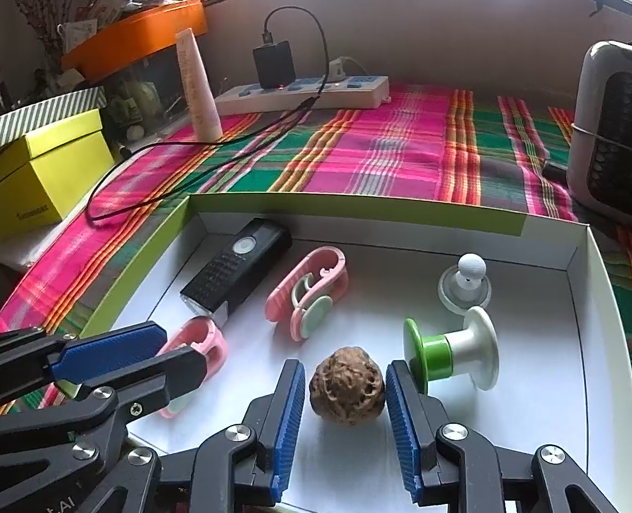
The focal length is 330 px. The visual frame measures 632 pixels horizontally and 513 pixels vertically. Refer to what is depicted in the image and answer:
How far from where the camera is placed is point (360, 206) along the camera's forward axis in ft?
0.560

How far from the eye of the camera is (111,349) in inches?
4.76

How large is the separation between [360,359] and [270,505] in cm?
6.1

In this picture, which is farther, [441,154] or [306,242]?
[441,154]

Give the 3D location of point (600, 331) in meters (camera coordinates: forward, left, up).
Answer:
(0.101, -0.122, -0.030)

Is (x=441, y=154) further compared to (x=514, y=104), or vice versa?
(x=514, y=104)

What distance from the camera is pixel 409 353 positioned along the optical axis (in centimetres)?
12.0

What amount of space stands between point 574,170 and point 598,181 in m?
0.021

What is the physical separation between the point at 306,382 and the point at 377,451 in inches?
1.68

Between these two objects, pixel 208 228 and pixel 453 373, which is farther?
pixel 208 228

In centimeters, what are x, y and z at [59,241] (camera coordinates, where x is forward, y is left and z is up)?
(29.4, 29.4, 2.6)

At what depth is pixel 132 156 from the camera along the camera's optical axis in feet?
1.360

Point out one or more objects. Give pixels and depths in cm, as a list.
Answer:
- shallow box (596, 314): 10.7 cm
- small white knob (465, 284): 13.4 cm

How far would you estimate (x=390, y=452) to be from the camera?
4.22 inches

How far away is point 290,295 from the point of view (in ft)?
0.518

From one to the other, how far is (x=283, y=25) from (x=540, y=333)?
57.4cm

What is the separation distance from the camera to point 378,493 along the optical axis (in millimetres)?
96

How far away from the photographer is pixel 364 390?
102mm
